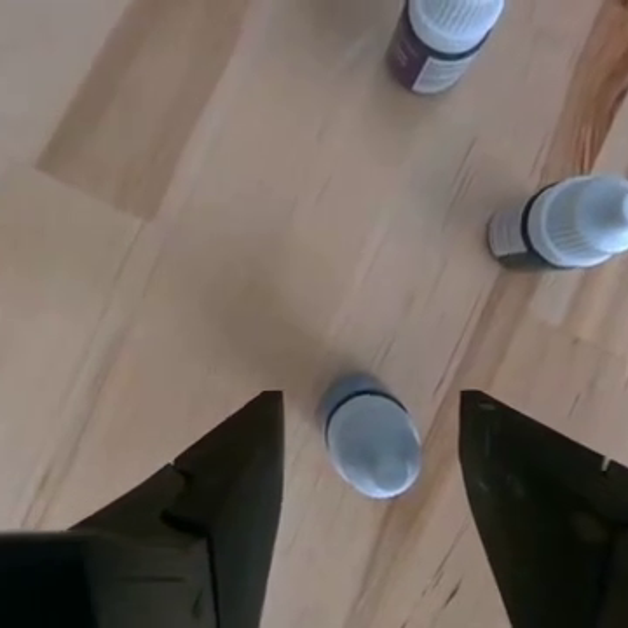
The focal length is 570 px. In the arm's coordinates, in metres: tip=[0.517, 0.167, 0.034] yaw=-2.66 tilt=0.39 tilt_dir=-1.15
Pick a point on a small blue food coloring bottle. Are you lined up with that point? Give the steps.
Small blue food coloring bottle: pixel (370, 435)
Spot straight below the gripper: (377, 412)
Gap right in the image ≈ -0.002 m
Gap up in the image ≈ -0.004 m
Image right, in the arm's axes = (cos(yaw), sin(yaw)) = (cos(-2.66), sin(-2.66)) = (-0.886, -0.463)
Image up, in the arm's axes = (-sin(yaw), cos(yaw)) = (0.463, -0.886)
Move = gap right × image right + gap up × image up = -0.002 × (-0.886, -0.463) + (-0.004) × (0.463, -0.886) = (0.000, 0.004) m
Target = tip + move = (0.517, 0.167) + (0.000, 0.004) = (0.517, 0.171) m
Distance to move = √(0.000² + 0.004²) = 0.004 m
Lined up (within 0.02 m)? 0.004 < 0.02, so yes
